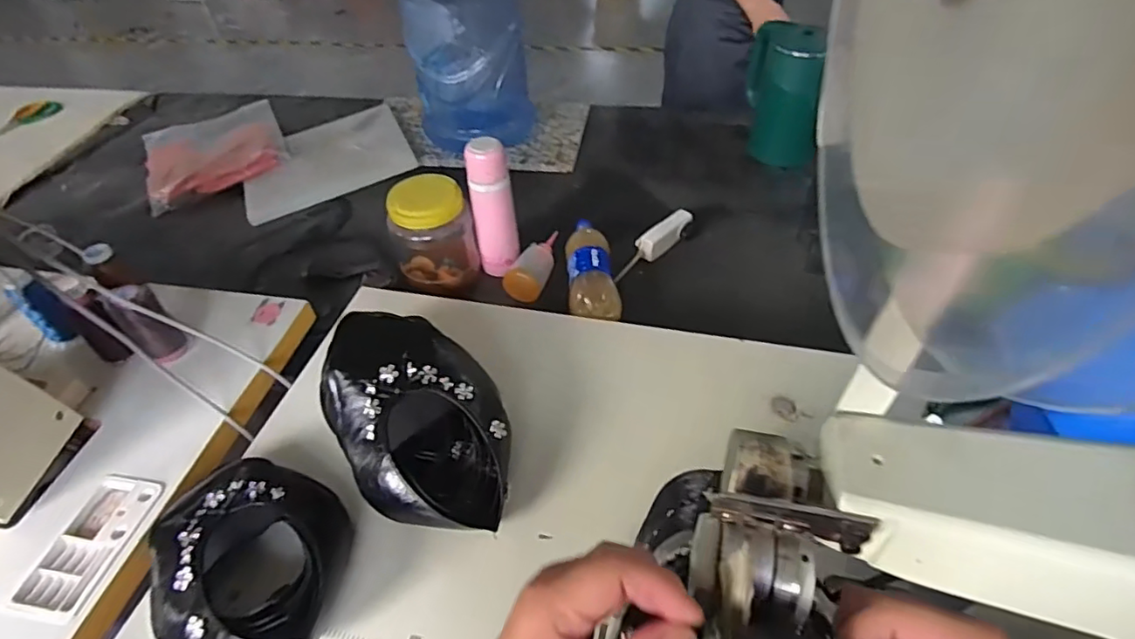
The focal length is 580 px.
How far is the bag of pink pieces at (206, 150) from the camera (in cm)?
132.0
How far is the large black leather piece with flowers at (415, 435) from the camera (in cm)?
65.7
